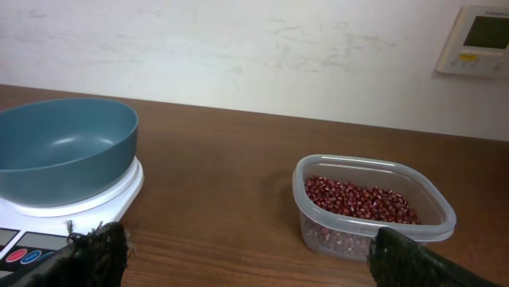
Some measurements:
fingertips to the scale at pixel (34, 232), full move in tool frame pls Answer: Left 222 mm, down 119 mm, forward 125 mm
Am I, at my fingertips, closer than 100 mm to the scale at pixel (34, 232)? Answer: No
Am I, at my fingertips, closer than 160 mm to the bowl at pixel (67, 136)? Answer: No
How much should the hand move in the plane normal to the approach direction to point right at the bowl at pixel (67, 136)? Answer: Left 257 mm, down 68 mm
